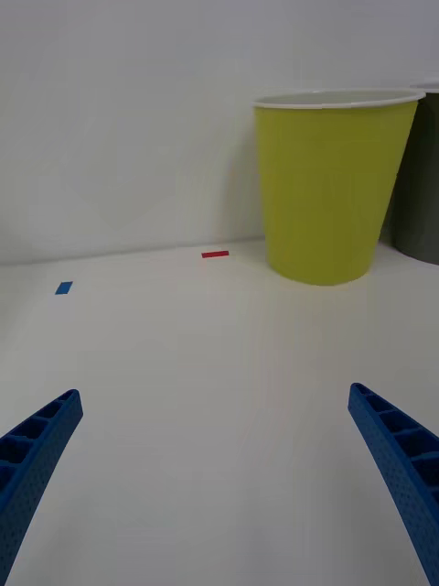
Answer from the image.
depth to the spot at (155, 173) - 57.5 cm
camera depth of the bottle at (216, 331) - not in view
